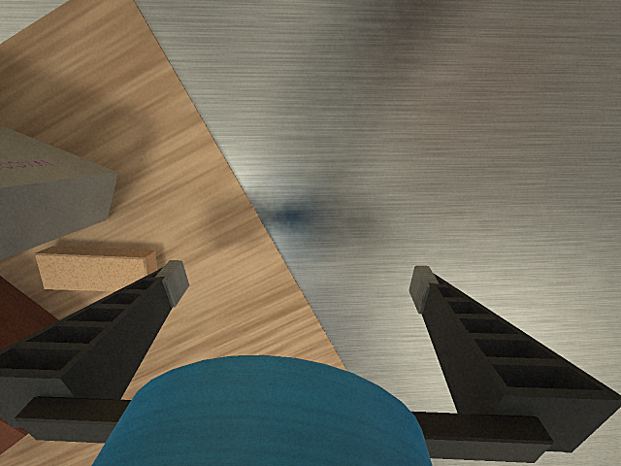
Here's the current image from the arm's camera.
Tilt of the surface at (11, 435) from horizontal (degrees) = 0
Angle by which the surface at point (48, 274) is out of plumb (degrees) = 90
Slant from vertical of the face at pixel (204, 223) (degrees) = 90
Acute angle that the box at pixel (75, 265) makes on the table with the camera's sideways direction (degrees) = 4
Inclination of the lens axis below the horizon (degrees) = 72
